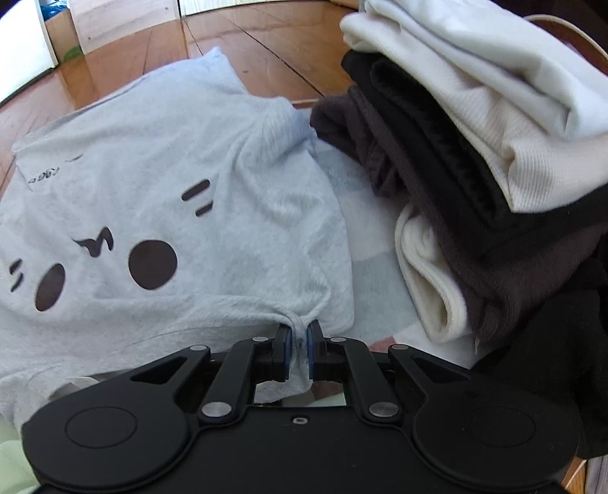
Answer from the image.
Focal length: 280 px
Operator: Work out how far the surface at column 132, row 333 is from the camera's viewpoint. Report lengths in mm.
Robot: About 154 mm.
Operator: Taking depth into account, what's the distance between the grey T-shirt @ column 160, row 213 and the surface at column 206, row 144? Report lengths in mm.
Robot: About 98 mm.
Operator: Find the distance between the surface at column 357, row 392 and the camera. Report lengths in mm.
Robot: About 65 mm.
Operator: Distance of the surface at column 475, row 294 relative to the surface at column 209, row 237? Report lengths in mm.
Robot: About 212 mm.
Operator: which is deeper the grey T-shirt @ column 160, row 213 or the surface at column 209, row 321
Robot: The grey T-shirt @ column 160, row 213.
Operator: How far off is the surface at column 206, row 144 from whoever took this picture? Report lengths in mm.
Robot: About 286 mm.
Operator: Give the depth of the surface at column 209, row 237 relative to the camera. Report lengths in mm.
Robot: About 227 mm.
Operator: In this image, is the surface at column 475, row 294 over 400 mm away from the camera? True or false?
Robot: False.
